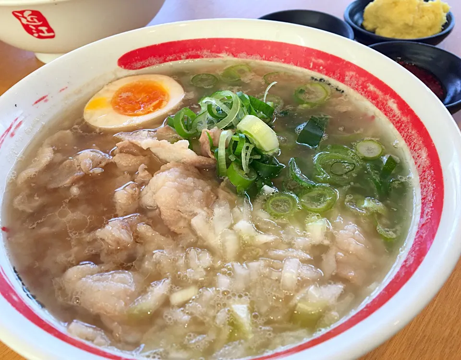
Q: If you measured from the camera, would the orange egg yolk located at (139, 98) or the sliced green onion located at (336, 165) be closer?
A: sliced green onion
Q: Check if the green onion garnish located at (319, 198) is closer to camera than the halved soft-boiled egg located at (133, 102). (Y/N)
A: Y.
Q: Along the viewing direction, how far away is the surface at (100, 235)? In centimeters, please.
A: 25.5
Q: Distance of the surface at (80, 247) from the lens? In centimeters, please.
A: 25.6
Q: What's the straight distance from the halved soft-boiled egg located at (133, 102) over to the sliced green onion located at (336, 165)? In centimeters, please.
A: 12.6
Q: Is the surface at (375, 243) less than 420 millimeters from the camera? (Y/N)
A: Y.
